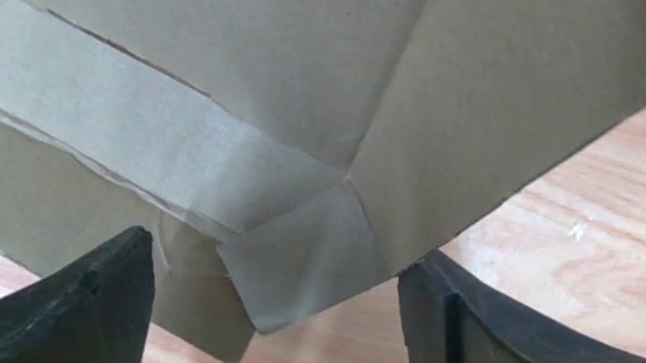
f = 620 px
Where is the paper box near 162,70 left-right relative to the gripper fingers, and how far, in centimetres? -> Left by 3.0 centimetres
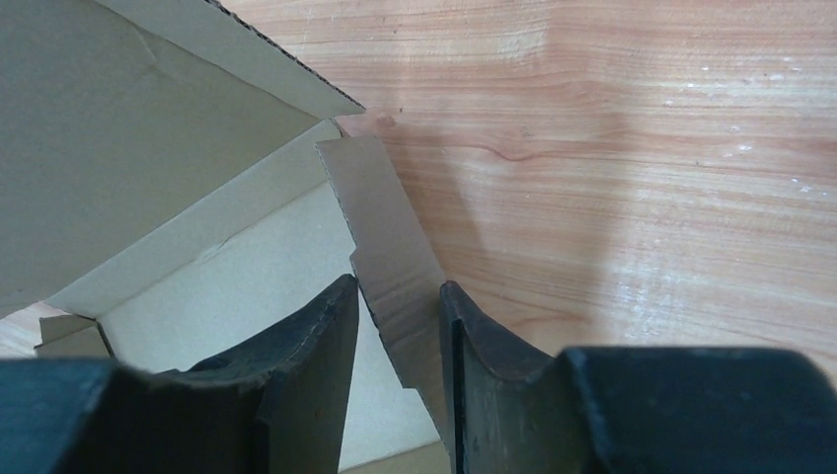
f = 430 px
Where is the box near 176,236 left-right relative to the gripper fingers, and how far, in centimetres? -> Left by 11.0 centimetres
